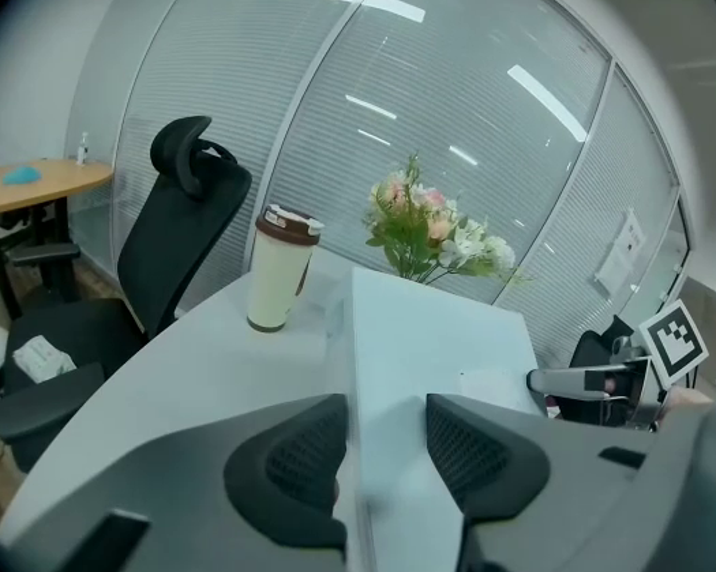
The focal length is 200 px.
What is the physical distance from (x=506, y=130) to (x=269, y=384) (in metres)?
1.040

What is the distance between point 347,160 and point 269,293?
0.614 metres

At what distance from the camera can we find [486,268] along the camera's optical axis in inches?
11.04

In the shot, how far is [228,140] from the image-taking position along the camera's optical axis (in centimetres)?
67.2

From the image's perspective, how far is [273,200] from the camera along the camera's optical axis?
30.28 inches

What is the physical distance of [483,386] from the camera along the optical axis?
0.118m

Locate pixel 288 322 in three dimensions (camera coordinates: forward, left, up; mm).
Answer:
(379, 131, -67)

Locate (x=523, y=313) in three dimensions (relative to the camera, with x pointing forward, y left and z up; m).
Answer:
(0.857, -0.840, -0.140)

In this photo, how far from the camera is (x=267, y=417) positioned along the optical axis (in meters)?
0.066

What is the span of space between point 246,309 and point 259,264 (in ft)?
0.424

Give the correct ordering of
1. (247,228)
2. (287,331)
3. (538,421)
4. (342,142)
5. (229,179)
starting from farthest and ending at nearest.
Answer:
(247,228) > (342,142) > (229,179) > (287,331) > (538,421)

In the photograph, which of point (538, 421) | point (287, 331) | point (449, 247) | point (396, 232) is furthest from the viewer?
point (287, 331)

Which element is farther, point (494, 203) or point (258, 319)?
point (494, 203)

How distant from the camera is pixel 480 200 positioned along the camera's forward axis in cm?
68.8

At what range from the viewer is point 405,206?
264 mm

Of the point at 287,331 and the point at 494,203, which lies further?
the point at 494,203

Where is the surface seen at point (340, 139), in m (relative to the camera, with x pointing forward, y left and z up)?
(0.659, 0.074, 0.523)

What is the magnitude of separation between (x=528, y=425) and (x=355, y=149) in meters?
0.825

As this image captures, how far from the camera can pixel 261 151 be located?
68.8 cm

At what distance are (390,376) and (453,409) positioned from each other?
0.038m

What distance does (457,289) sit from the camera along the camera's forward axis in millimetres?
834

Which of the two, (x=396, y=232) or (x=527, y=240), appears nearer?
(x=396, y=232)

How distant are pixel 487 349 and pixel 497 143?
0.859 metres
